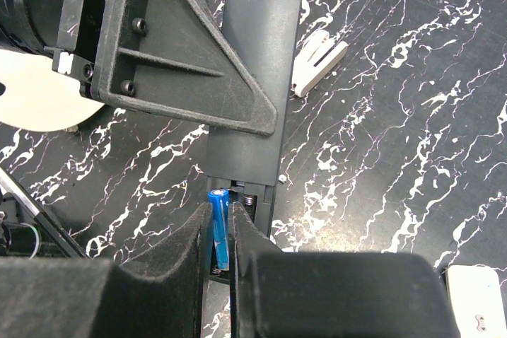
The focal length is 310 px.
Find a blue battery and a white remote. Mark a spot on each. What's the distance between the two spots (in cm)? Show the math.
Blue battery: pixel (216, 194), depth ≈ 14.4 cm
White remote: pixel (473, 281), depth ≈ 34.2 cm
Difference across the image ≈ 29.9 cm
Depth difference = 34.2 - 14.4 = 19.8 cm
Distance = sqrt(difference across the image^2 + depth difference^2) = sqrt(29.9^2 + 19.8^2) = 35.9 cm
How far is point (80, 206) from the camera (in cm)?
48.0
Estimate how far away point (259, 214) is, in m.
0.153
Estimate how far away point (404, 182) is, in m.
0.404
